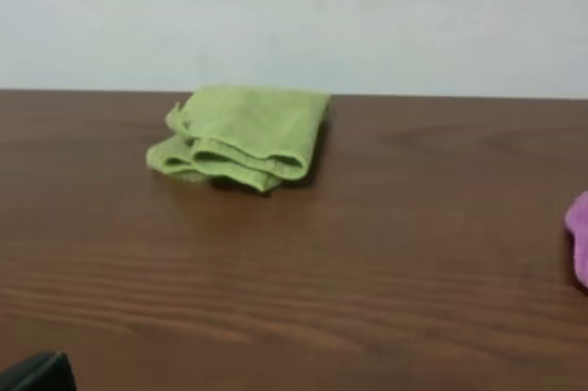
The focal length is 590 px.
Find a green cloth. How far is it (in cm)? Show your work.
Location: (246, 128)
Endpoints: (168, 124), (314, 145)
Apparent size = √((314 − 168)² + (145 − 124)²) = 148 px
Actual size ≈ 12.4 cm
Depth = focal length × actual size / apparent size = 590 × 12.4 / 148 = 49.4 cm
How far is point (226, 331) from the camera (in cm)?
34.2
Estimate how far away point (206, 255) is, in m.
0.41
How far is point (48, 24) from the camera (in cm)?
68.1
